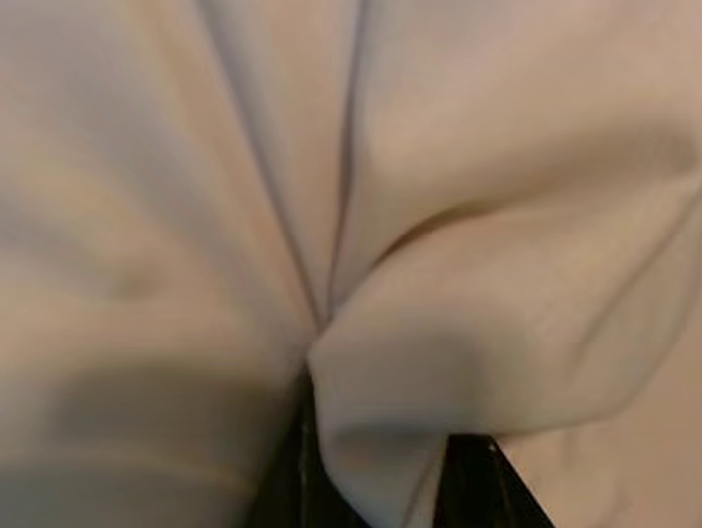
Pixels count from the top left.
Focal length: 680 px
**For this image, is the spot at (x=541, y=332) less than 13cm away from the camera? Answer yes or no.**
yes

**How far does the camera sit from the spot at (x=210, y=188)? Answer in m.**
0.078m.

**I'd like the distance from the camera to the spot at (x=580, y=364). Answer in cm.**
Somewhere near 7.4cm.

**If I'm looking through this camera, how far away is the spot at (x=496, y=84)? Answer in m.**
About 0.074m from the camera.

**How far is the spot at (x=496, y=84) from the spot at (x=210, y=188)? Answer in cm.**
Estimated: 3.3cm.

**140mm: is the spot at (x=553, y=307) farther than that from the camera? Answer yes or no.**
no

